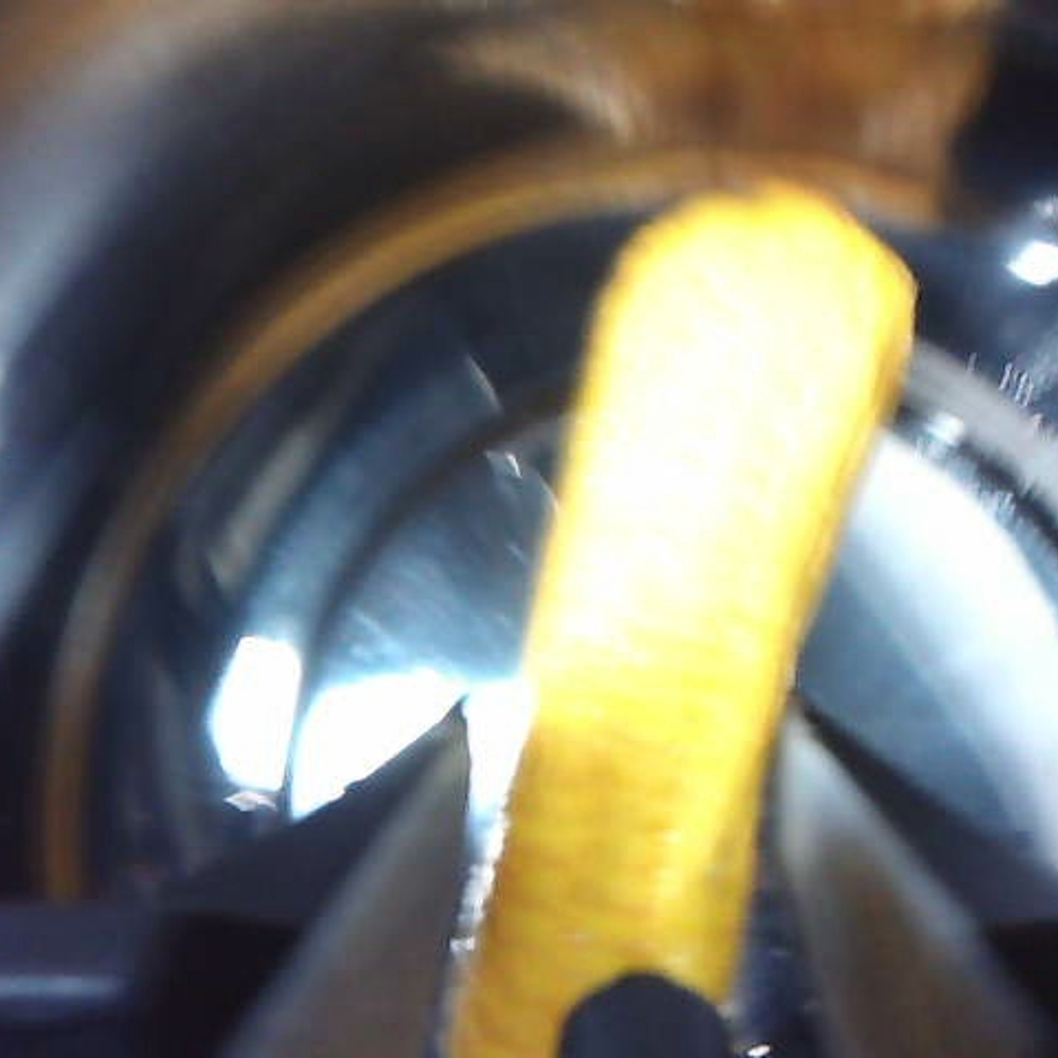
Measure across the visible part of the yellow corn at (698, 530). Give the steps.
Physical size ≈ 10.0 cm
Edge pixels: (568, 1010), (792, 189)
Apparent size = sqrt((792 - 568)^2 + (1010 - 189)^2) = 851 px
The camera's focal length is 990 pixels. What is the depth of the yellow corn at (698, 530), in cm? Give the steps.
Distance from the camera = focal length * physical size / apparent size = 990 * 10.0 / 851 = 11.6 cm
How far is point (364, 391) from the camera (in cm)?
16.1
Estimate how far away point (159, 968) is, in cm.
6.6
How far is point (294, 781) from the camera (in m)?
0.17
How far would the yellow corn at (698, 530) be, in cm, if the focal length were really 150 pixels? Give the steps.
Distance from the camera = focal length * physical size / apparent size = 150 * 10.0 / 851 = 1.8 cm
